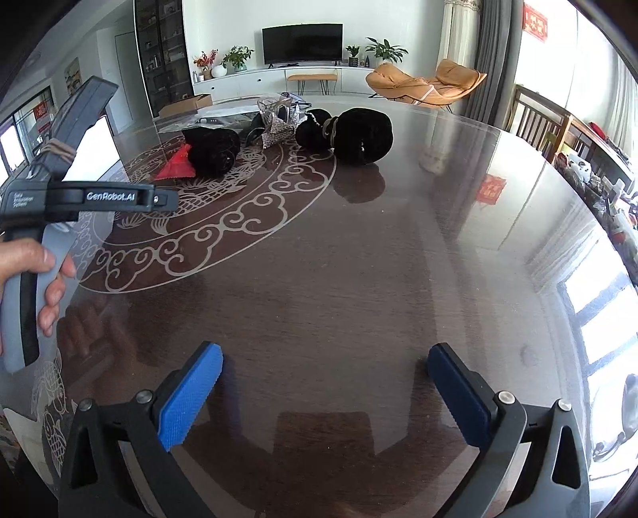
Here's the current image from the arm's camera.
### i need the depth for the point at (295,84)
212.4 cm

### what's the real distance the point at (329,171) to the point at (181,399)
22.2 cm

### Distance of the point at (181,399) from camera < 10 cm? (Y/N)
Y

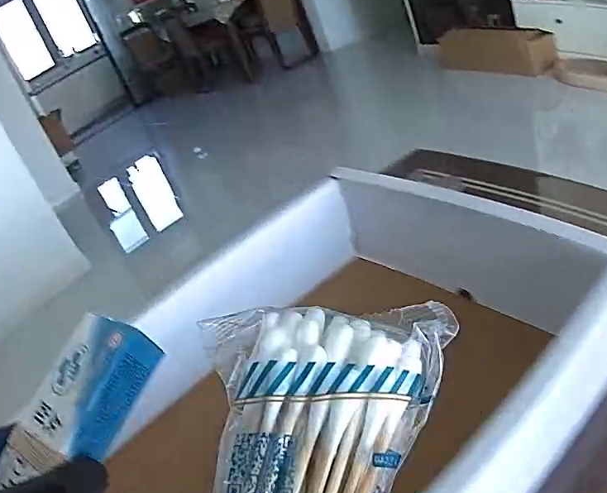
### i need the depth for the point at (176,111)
442.5 cm

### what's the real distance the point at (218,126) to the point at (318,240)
312.2 cm

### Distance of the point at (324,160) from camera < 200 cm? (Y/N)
N

